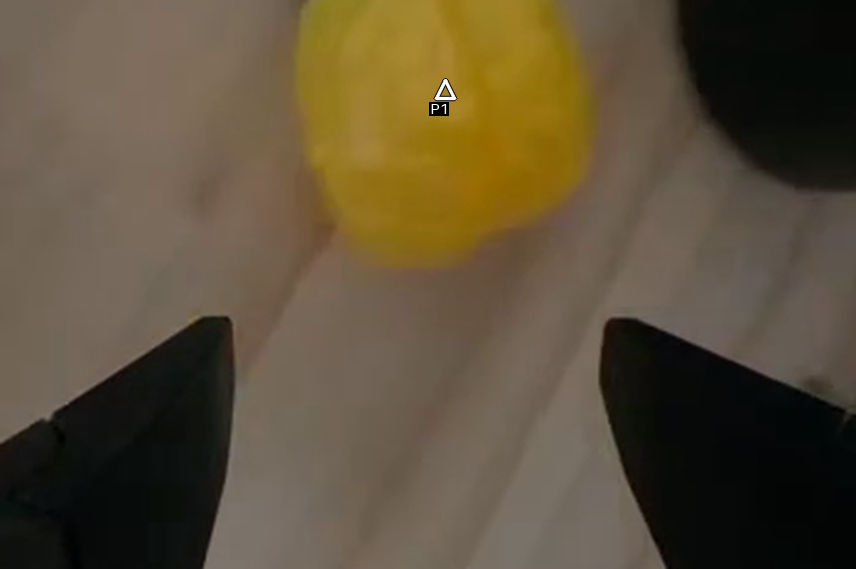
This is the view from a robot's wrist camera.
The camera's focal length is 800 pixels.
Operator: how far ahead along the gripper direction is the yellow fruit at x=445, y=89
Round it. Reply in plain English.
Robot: Something like 0.02 meters.
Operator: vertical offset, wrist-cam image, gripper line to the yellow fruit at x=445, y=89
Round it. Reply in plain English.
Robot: 0.03 meters up in the tool frame.
